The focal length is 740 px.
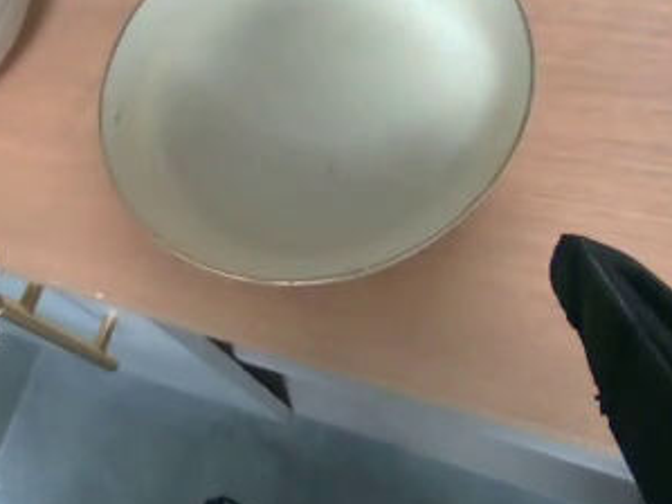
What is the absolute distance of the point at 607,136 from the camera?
0.258 meters

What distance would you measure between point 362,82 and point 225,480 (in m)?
0.790

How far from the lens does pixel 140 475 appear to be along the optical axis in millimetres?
967

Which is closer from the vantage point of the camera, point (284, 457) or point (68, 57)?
point (68, 57)

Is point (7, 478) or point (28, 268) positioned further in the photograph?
point (7, 478)

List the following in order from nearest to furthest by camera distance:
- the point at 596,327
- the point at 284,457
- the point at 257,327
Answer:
the point at 596,327 → the point at 257,327 → the point at 284,457

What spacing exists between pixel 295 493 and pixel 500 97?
0.782 meters

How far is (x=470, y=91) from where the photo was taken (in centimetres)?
25.5

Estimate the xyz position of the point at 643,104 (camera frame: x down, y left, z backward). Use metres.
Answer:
(-0.048, -0.100, -0.261)

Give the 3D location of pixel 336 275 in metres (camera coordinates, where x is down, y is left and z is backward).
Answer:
(0.007, 0.000, -0.232)

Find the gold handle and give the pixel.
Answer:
(55,336)

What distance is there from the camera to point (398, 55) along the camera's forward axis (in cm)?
26.6

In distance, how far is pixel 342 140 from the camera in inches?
10.37

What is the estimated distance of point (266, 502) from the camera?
3.077 ft

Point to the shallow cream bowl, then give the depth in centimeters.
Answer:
(318, 88), 26.9 centimeters

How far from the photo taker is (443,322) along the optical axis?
23.6 centimetres

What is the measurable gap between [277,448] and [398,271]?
75.7 centimetres

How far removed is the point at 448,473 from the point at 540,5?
0.731 metres

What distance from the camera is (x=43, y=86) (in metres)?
0.291
